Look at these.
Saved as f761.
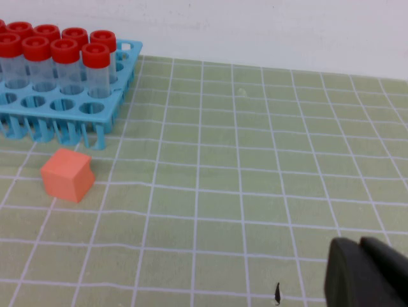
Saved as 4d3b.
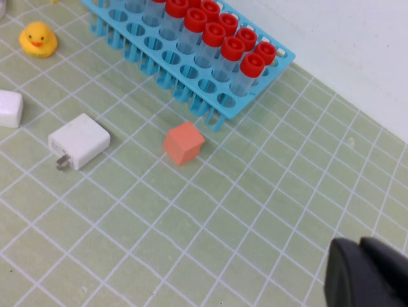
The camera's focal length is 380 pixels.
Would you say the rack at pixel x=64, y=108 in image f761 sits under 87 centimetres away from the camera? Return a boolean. true
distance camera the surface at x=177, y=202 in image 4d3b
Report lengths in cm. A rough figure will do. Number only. 45
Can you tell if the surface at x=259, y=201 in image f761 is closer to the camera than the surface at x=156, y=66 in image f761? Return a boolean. true
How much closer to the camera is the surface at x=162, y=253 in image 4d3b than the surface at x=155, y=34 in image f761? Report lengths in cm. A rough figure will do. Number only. 19
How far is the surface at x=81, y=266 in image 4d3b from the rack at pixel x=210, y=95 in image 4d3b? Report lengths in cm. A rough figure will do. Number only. 24
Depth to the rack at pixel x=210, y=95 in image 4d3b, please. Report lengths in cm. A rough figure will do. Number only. 47
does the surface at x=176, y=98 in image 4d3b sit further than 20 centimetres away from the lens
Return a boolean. true
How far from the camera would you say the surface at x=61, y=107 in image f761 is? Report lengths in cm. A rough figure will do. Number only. 42
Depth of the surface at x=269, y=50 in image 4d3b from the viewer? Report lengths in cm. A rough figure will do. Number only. 51
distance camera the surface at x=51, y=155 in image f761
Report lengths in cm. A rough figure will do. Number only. 42
